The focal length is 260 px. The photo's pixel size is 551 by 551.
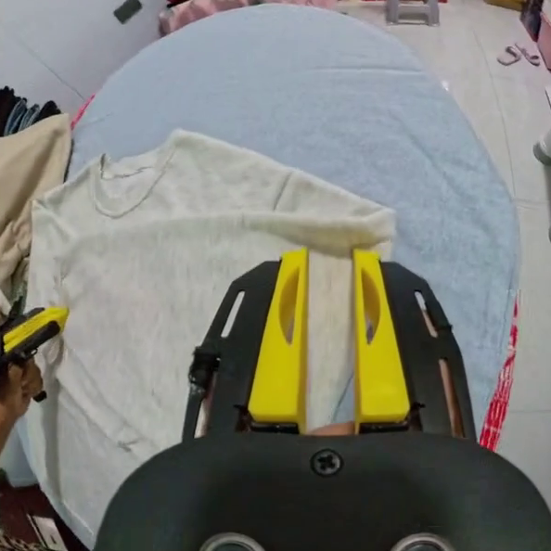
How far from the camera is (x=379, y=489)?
0.04 m

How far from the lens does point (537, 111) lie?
0.79 m

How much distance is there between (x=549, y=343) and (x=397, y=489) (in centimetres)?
134.8

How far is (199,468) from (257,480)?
13mm

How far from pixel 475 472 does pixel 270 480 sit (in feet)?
0.14

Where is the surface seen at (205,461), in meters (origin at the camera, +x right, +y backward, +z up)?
(-0.017, -0.048, -0.040)

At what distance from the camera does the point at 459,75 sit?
104.0 centimetres

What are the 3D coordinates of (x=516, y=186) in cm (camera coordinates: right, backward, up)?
(114.6, -83.7, 44.0)

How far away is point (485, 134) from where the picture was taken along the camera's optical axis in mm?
935

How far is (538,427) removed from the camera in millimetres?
621

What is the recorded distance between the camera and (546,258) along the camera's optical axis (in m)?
0.73

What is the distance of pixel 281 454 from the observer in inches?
1.88

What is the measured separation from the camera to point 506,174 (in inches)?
34.21

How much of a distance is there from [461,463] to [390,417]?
0.072ft

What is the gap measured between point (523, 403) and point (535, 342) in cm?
28.1

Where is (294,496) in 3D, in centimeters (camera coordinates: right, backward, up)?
(0.1, -4.0, -4.4)

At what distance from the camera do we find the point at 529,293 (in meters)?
0.76

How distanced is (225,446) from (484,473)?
0.188 feet
